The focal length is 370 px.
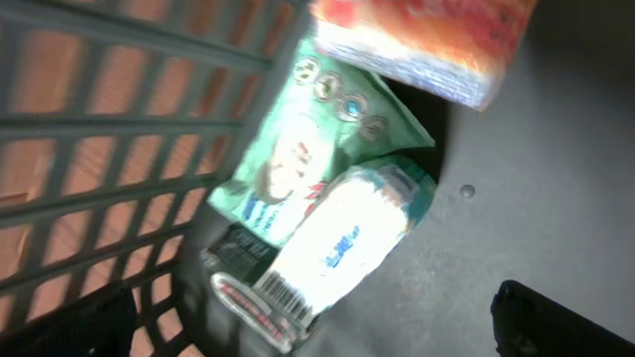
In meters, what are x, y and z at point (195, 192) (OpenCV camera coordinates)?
(-0.068, 0.008, 0.205)

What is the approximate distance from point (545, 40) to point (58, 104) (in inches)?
7.30

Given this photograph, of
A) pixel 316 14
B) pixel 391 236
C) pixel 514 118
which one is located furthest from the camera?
pixel 514 118

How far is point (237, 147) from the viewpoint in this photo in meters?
0.21

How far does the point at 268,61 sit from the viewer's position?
0.18 meters

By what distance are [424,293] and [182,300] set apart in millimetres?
155

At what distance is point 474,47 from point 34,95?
5.35 inches

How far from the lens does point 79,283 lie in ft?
0.57

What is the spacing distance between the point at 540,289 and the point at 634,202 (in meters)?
0.05

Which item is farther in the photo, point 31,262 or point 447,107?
point 447,107

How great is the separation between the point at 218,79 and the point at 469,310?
166 mm

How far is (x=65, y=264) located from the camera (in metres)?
0.16

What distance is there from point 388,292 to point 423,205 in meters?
0.07

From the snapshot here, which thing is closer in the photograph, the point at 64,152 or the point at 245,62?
the point at 64,152

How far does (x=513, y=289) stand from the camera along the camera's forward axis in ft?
0.29

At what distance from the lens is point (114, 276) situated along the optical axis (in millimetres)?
194

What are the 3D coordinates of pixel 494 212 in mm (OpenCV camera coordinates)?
(83, 16, 175)

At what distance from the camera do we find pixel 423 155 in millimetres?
182

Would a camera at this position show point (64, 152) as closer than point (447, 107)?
Yes

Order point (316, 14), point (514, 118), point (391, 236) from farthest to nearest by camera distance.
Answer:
point (514, 118), point (316, 14), point (391, 236)

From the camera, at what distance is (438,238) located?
18.7 centimetres

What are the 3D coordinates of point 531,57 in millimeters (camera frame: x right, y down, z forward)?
(92, -52, 159)

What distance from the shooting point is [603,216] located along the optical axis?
160 millimetres
